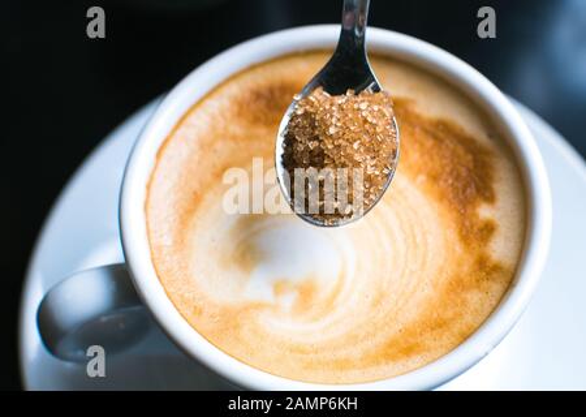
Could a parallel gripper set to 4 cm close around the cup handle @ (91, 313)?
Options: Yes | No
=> Yes
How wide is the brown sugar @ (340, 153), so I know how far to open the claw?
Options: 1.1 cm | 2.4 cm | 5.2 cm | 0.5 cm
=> 2.4 cm
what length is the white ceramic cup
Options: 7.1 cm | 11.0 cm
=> 11.0 cm
